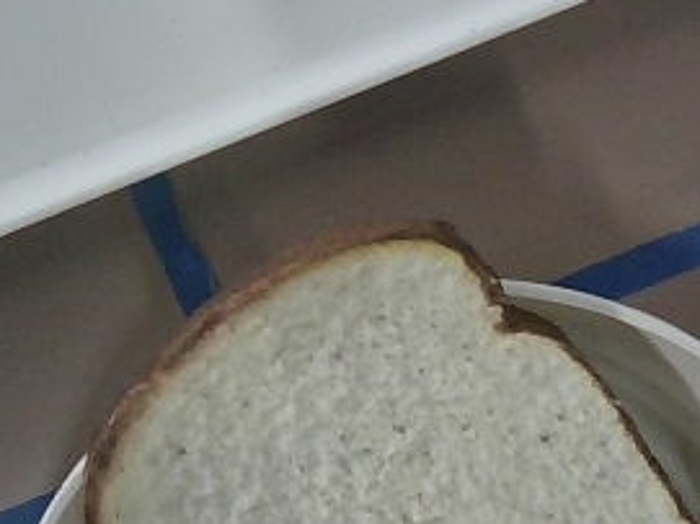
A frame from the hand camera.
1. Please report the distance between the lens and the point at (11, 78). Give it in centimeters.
25.4 cm
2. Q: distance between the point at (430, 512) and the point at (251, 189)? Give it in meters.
0.083 m
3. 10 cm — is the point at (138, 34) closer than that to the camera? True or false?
false
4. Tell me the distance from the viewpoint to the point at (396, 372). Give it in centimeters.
22.3 cm
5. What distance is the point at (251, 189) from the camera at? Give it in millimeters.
265 mm
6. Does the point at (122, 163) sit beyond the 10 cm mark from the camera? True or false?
true
